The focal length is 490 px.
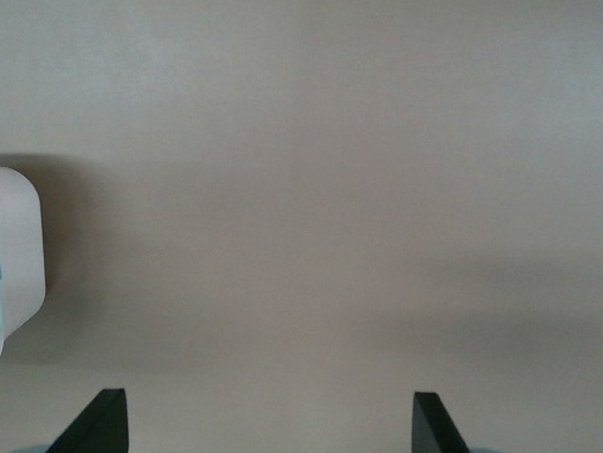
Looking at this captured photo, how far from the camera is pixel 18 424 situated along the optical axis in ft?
2.179

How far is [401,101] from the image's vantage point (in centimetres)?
56.6

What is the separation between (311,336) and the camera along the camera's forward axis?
2.050ft

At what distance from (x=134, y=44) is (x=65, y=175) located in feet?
0.590

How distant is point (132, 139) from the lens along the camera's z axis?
587mm

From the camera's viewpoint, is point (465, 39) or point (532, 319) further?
point (532, 319)

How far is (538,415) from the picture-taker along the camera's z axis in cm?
63.4

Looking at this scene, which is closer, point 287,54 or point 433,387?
point 287,54

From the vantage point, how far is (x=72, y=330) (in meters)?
0.636

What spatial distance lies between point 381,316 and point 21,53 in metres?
0.539

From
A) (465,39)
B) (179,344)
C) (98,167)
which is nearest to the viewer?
(465,39)

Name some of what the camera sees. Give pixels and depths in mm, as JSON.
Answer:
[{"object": "box", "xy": [14, 239], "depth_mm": 521}]

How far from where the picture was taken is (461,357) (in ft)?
2.041

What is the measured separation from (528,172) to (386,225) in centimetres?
18.0

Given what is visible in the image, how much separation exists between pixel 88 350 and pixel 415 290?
17.09 inches

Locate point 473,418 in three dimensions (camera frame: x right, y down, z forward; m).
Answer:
(0.228, 0.255, 0.638)

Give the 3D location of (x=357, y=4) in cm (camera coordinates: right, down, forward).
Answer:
(6.4, -25.2, 54.9)

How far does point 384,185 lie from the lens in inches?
23.05
